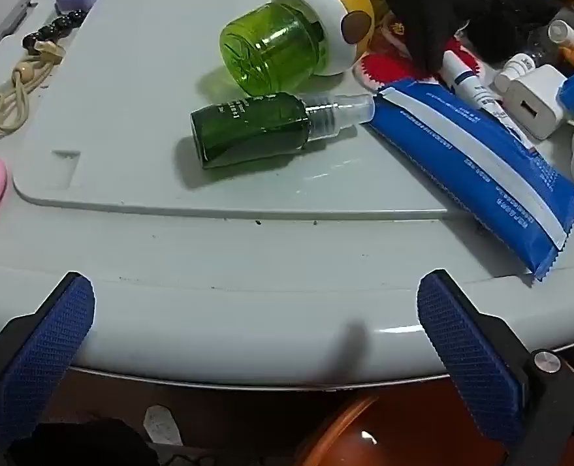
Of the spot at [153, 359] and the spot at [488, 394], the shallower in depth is the spot at [488, 394].
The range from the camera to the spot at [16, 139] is 17.8 centimeters.
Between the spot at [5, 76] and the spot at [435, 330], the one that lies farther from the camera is the spot at [5, 76].
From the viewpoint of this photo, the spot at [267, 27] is 17.3 centimeters away.
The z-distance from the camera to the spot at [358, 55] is 19.5 centimeters.
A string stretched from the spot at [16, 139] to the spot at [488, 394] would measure 23.1 centimeters.
